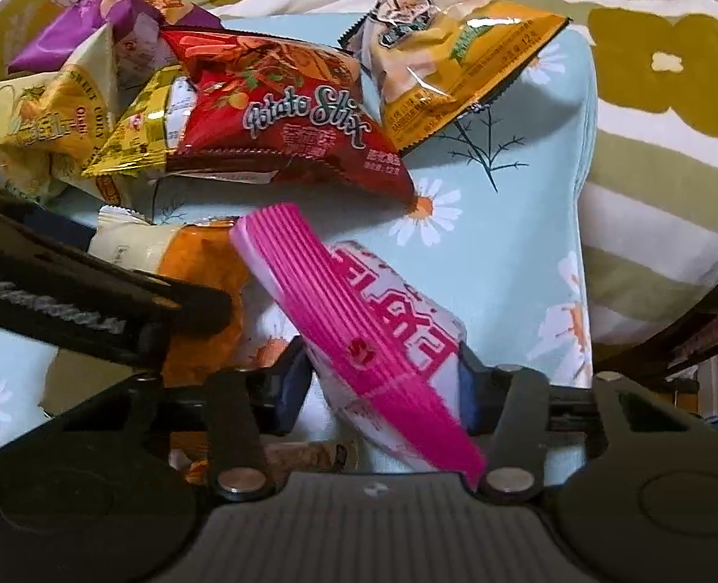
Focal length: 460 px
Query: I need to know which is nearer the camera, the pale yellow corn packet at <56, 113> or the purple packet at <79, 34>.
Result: the pale yellow corn packet
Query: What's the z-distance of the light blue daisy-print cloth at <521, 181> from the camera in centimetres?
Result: 21.9cm
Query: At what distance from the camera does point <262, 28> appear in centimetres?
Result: 31.4cm
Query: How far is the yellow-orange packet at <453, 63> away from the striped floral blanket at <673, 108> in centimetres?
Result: 41.5cm
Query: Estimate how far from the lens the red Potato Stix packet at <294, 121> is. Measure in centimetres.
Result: 17.5cm
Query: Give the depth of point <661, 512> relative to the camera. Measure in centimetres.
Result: 4.6cm
